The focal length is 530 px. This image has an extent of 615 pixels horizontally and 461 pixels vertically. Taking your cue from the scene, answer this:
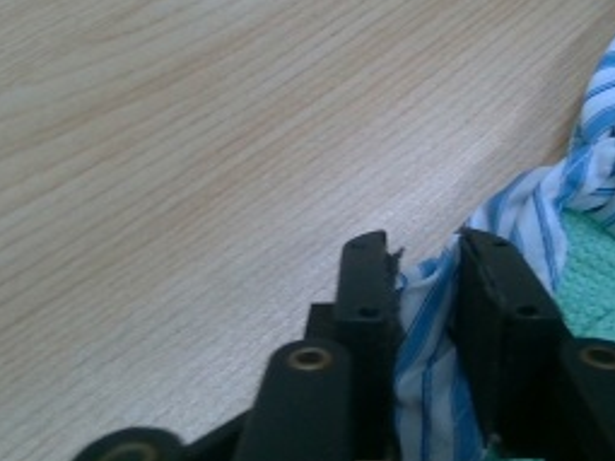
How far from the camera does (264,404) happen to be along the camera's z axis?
0.061 metres

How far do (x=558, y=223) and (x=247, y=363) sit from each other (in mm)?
65

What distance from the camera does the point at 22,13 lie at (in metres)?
0.137

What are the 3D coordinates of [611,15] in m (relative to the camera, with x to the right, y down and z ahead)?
(0.084, -0.060, 0.137)

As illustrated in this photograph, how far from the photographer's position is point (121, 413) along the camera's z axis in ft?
0.342

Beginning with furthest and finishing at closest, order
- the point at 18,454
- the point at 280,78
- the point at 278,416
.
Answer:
the point at 280,78
the point at 18,454
the point at 278,416

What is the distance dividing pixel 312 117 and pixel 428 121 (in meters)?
0.028

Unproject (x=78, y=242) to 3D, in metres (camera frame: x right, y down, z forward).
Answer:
(-0.048, 0.003, 0.117)

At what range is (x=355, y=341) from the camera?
2.81 inches

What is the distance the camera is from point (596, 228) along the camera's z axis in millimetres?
89

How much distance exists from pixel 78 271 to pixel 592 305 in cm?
10.1

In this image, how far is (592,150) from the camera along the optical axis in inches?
3.51

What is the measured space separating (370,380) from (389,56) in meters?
0.089

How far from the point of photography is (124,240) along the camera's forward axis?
0.116 metres

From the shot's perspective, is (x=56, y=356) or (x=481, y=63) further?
(x=481, y=63)

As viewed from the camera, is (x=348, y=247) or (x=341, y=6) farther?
(x=341, y=6)

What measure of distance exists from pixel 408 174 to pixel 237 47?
5.3 cm

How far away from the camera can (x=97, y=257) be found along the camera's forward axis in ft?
0.378

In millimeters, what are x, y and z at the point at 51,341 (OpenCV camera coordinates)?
(-50, 22, 109)

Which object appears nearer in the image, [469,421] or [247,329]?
[469,421]

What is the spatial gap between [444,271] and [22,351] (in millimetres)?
83

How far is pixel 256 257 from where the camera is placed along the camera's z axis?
0.115m

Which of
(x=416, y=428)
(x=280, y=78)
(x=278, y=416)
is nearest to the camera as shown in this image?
(x=278, y=416)
